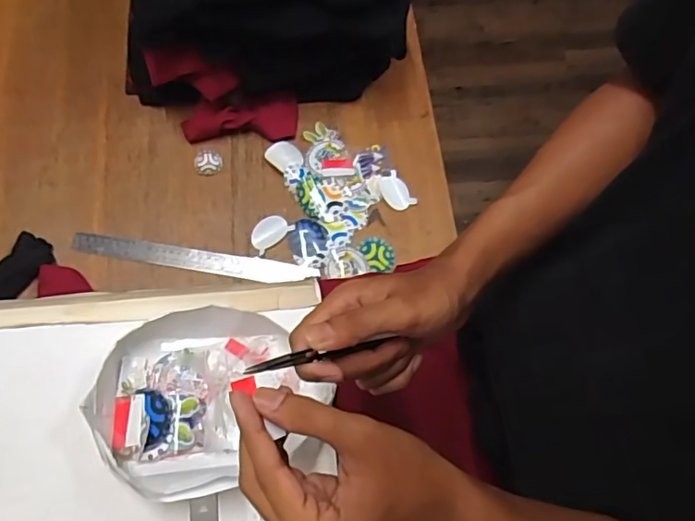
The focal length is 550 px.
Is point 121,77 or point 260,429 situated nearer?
point 260,429

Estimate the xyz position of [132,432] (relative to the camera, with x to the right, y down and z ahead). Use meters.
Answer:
(-0.189, 0.152, 0.488)

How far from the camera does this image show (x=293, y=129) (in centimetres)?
79.8

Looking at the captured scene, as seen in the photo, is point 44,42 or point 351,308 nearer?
point 351,308

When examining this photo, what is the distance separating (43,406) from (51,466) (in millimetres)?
52

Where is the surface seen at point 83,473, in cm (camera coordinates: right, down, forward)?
(-23.4, 18.9, 49.1)

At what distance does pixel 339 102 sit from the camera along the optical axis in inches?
32.29

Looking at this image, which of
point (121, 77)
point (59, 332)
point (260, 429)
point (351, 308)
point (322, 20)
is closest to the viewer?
point (260, 429)

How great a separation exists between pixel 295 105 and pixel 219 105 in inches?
4.17

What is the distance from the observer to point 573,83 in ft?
6.032

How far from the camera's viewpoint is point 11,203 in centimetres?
73.3

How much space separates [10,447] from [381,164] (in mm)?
550

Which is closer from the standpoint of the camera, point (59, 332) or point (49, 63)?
point (59, 332)

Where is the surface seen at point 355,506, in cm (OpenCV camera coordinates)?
(0.4, 13.0, 29.2)

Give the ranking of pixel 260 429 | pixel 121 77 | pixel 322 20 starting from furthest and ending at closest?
1. pixel 121 77
2. pixel 322 20
3. pixel 260 429

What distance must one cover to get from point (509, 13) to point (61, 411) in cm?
190.1

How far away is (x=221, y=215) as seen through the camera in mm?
760

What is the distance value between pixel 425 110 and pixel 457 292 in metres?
0.519

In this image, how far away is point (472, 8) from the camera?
6.123 feet

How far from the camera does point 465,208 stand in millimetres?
1646

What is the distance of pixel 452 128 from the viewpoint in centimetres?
173.1

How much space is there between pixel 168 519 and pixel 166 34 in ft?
1.711

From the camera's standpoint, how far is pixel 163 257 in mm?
735
